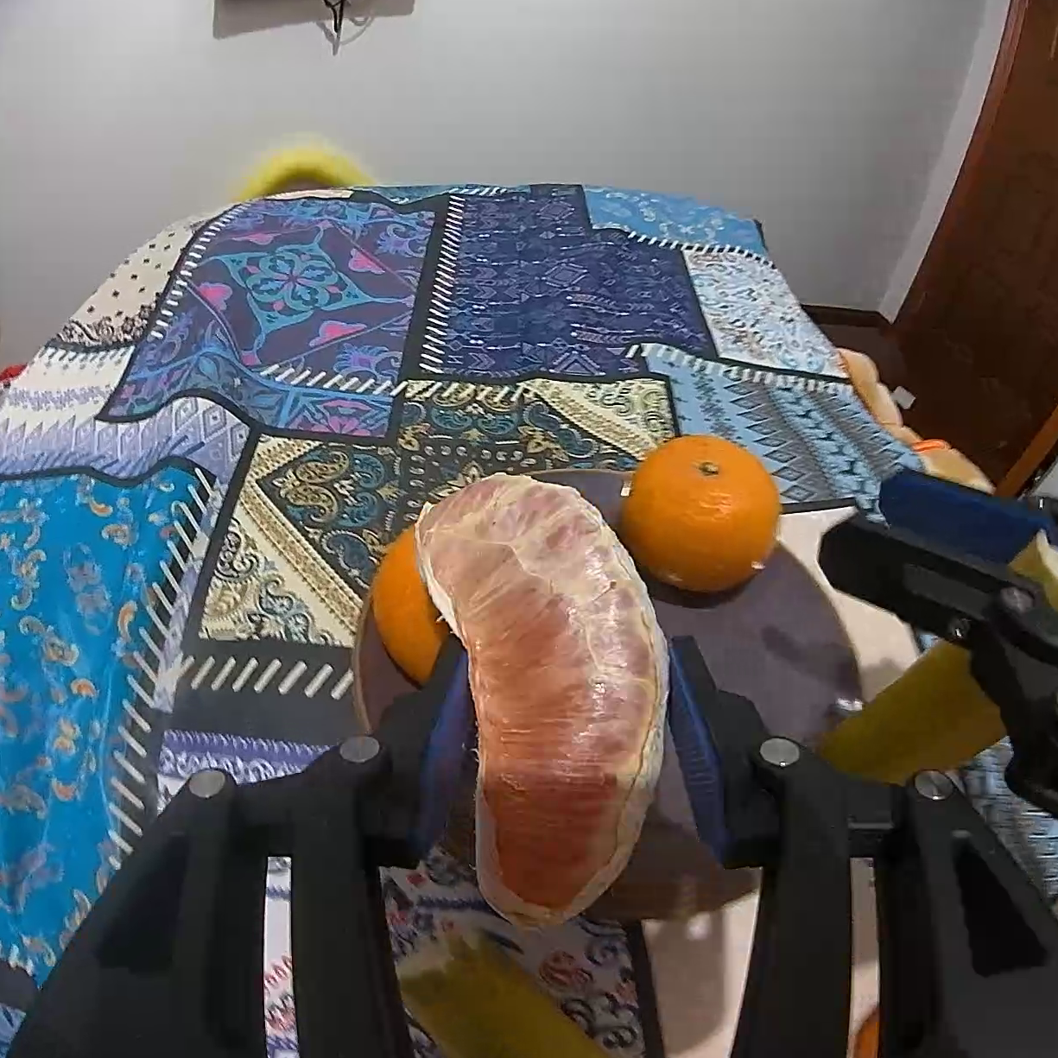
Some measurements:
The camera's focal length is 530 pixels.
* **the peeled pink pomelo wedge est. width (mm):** 40
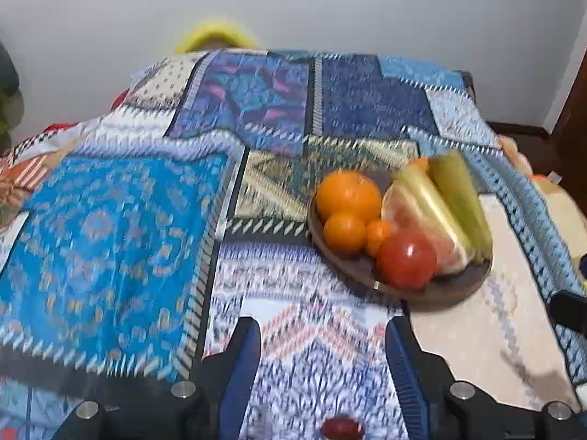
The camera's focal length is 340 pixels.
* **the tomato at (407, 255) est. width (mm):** 49
